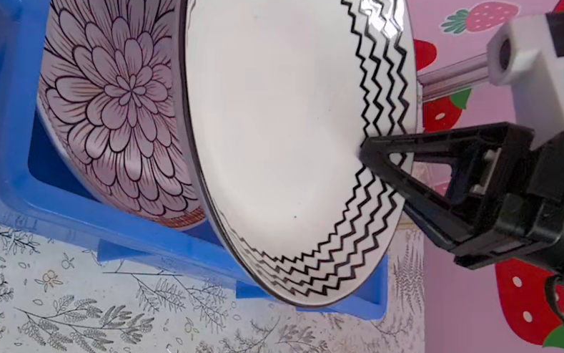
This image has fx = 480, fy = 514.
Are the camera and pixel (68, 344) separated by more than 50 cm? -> No
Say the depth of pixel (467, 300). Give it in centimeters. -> Somewhere near 86.0 cm.
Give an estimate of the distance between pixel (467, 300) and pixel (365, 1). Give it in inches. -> They're about 25.5 in apart.
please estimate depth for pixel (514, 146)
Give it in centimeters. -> Depth: 32.8 cm.
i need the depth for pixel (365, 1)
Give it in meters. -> About 0.335 m.
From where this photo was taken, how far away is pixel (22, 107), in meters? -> About 0.181 m from the camera.
